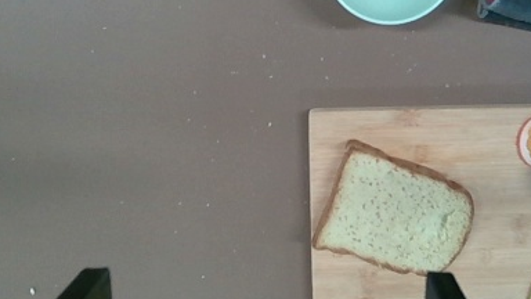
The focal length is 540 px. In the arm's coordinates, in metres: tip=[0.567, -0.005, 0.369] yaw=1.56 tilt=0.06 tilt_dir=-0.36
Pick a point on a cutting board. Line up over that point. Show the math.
Cutting board: at (466, 143)
Spot straight below the gripper: (301, 85)
Error right in the image ≈ 0.161 m
Error up in the image ≈ -0.058 m
Image right, in the arm's axes = (cos(yaw), sin(yaw)) = (cos(1.56), sin(1.56)) = (0.011, 1.000)
Image up, in the arm's axes = (-sin(yaw), cos(yaw)) = (-1.000, 0.011)
Move = error right · image right + error up · image up = 0.161 · (0.011, 1.000) + (-0.058) · (-1.000, 0.011) = (0.060, 0.160) m
New position = tip + move = (0.567, -0.005) + (0.060, 0.160) = (0.627, 0.155) m
Length of the move = √(0.060² + 0.160²) = 0.171 m
Lined up already (within 0.02 m)? 0.171 ≥ 0.02, so no
